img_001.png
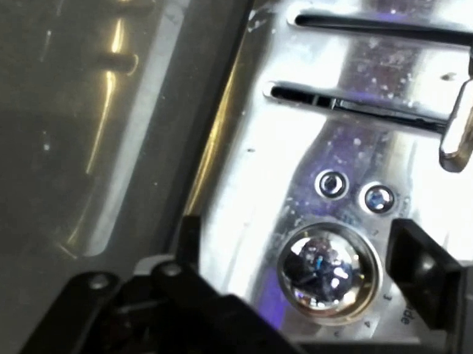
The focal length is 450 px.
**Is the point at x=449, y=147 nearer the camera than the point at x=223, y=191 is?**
Yes.

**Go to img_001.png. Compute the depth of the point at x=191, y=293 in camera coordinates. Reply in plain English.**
About 10.9 centimetres from the camera.

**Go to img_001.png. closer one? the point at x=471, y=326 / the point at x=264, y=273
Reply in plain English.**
That would be the point at x=471, y=326.

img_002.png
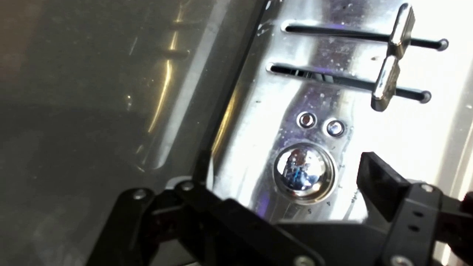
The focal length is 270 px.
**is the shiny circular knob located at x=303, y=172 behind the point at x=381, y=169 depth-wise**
Yes.

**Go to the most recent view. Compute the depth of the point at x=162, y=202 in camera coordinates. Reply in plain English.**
Approximately 11.2 centimetres.

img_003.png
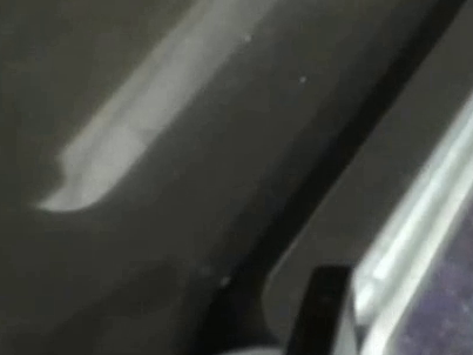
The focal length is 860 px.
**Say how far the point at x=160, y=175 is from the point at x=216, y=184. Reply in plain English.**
Straight line: 1.9 centimetres.

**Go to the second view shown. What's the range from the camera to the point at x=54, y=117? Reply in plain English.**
15.1 centimetres.

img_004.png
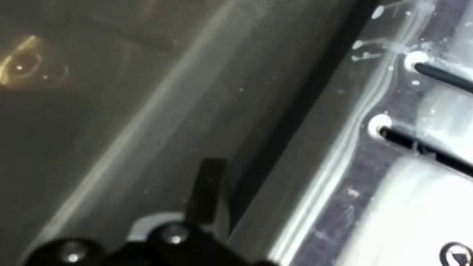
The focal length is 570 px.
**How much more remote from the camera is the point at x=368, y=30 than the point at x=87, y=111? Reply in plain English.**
The point at x=368, y=30 is farther by 9.8 centimetres.

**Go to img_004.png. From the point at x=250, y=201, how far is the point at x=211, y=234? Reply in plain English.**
They're about 9.1 centimetres apart.

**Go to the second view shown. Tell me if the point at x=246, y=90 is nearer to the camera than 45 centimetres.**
Yes.

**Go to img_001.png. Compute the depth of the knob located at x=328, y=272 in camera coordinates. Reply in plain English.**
Estimated at 17.6 centimetres.

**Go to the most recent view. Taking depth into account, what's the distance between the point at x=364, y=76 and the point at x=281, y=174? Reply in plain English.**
It's about 5.5 centimetres.

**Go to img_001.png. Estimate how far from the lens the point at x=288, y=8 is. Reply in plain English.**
Maybe 21.5 centimetres.

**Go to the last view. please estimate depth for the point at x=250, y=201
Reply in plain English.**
It's roughly 21.1 centimetres from the lens.

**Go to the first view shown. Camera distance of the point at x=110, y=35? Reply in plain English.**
Approximately 19.5 centimetres.

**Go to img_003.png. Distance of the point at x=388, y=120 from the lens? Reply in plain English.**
About 19.9 centimetres from the camera.

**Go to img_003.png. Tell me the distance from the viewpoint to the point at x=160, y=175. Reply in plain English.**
Around 17.8 centimetres.

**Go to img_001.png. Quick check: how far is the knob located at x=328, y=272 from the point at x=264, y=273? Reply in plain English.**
Roughly 3.2 centimetres.

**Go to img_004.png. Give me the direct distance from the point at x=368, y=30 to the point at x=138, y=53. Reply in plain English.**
It comes to 12.5 centimetres.

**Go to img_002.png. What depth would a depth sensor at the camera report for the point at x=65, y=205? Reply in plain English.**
Maybe 16.8 centimetres.

